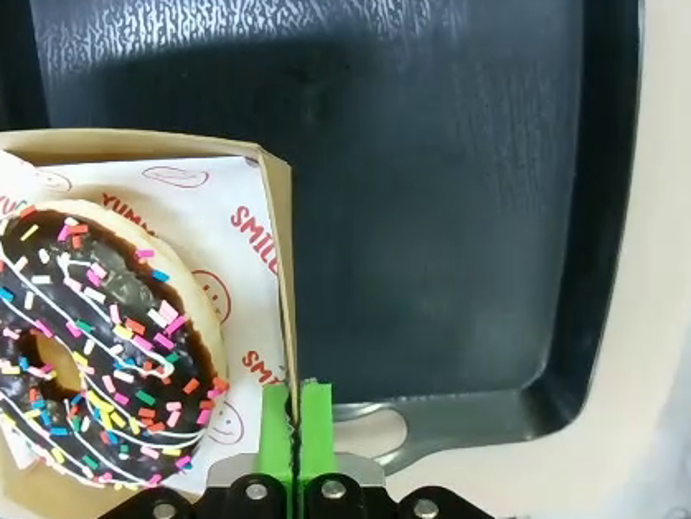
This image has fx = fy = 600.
Prompt: For the surface at column 538, row 361 and the black tray located at column 414, row 98, whose distance to the camera is larger?
Response: surface at column 538, row 361

Prompt: Which would the camera see as farther away: the surface at column 667, row 180 or the surface at column 251, row 386?
Response: surface at column 667, row 180

Prompt: I'd like the distance from the camera to the surface at column 203, row 66. Answer in millimetres. Digits only.
Response: 243

Prompt: Find the real distance, not the image one, between the surface at column 538, row 361 and the black tray located at column 414, row 98. Answer in millimetres. Digits only.
Response: 167

Prompt: Compute the norm of the vector from the surface at column 203, row 66 to the surface at column 505, row 109. Answer in millimetres. Digits only.
Response: 135

Prompt: Give me the range from the camera to the surface at column 277, row 78. Answer in millimetres. Digits only.
Response: 247

Prompt: What distance separates the surface at column 505, row 109 from the camera? Answer in millimetres. Digits only.
Response: 260

